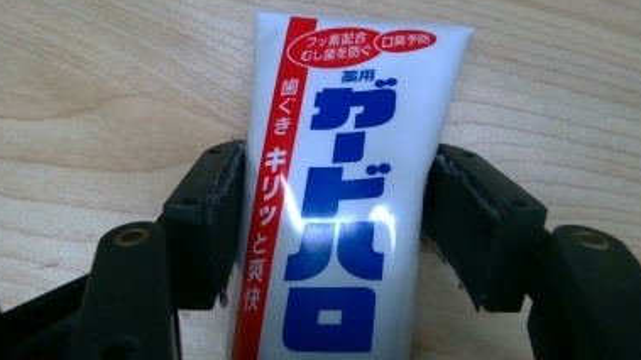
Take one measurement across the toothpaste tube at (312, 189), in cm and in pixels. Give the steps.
True size ≈ 3.8 cm
Edge pixels: (246, 183), (421, 199)
Size in pixels = √((421 - 246)² + (199 - 183)²) = 176 px
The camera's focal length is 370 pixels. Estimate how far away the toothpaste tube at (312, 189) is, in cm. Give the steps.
Distance = focal length × true size / size in pixels = 370 × 3.8 / 176 = 8.0 cm
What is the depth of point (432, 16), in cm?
11.8
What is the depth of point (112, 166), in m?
0.11
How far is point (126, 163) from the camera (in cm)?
11.1
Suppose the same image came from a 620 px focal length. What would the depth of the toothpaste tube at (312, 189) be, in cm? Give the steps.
Distance = focal length × true size / size in pixels = 620 × 3.8 / 176 = 13.4 cm
